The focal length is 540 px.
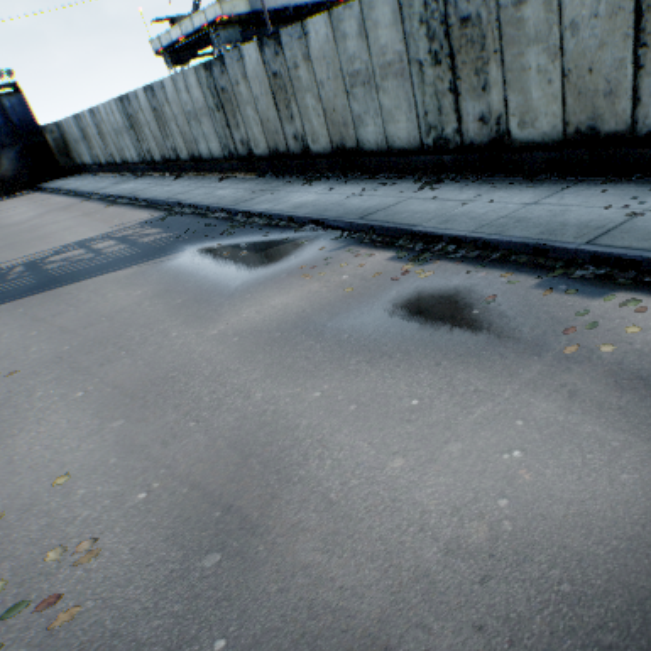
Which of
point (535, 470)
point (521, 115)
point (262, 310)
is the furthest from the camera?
point (521, 115)

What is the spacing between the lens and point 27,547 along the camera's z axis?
4.13 meters

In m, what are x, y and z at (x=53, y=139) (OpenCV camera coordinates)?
(-18.80, -12.61, 44.16)

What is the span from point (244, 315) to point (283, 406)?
2831 millimetres

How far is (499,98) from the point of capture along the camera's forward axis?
10123mm

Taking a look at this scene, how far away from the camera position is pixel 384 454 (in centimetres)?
395

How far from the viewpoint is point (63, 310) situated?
33.7 feet

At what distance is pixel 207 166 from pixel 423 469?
2144 cm

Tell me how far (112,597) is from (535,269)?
5.53 m

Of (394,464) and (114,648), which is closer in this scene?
(114,648)

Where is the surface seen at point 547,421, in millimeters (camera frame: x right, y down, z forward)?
(1643, 711, 3760)

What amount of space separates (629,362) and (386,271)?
415 cm

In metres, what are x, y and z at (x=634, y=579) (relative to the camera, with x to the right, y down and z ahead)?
(1.57, 1.28, 2.40)

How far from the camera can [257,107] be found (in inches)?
704

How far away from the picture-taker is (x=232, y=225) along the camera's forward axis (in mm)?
13706

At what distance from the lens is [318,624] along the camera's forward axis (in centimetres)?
273

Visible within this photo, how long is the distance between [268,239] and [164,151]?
57.1 feet

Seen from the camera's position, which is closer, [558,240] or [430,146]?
[558,240]

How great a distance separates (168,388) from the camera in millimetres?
6107

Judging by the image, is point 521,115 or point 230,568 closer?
point 230,568

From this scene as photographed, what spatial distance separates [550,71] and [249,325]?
253 inches

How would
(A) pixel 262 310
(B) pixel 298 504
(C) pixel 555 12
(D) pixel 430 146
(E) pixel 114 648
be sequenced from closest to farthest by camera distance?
(E) pixel 114 648, (B) pixel 298 504, (A) pixel 262 310, (C) pixel 555 12, (D) pixel 430 146

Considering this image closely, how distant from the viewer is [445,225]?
8.49 m
